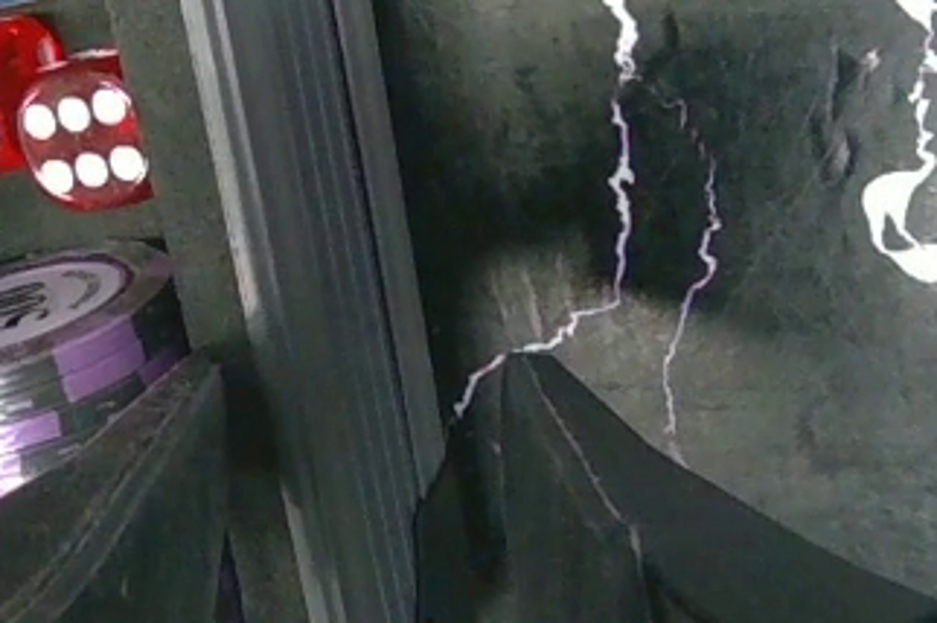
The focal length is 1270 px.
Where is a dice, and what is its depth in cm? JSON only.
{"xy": [80, 135], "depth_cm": 14.6}
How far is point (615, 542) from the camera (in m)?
0.09
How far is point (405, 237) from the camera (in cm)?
17.6
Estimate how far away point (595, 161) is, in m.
0.18
